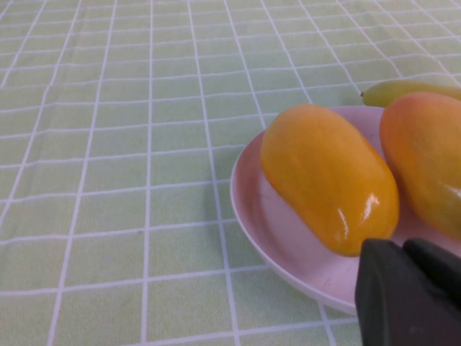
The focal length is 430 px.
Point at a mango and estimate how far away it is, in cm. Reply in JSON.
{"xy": [320, 165], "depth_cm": 24.3}
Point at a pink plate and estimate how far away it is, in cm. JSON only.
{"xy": [322, 274], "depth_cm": 25.1}
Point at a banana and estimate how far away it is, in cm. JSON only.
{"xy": [382, 94], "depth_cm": 35.1}
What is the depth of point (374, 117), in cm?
34.0
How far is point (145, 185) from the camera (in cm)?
31.5
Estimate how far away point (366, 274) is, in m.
0.11
